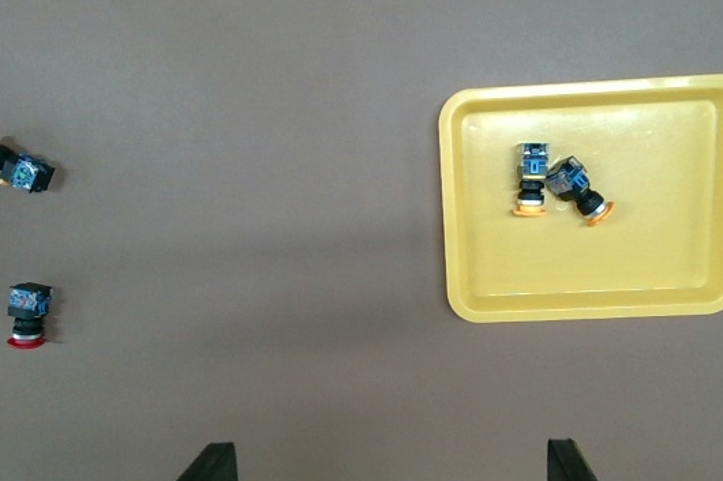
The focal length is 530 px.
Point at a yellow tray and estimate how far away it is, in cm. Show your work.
Location: (670, 270)
Edges: (593, 82), (604, 318)
Span in pixels = sqrt((604 - 593)^2 + (318 - 82)^2) = 236 px
Real span: about 26.4 cm
Distance = focal length * real span / span in pixels = 530 * 26.4 / 236 = 59.3 cm
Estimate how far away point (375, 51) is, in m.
0.589
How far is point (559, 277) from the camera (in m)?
0.630
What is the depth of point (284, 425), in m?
0.693
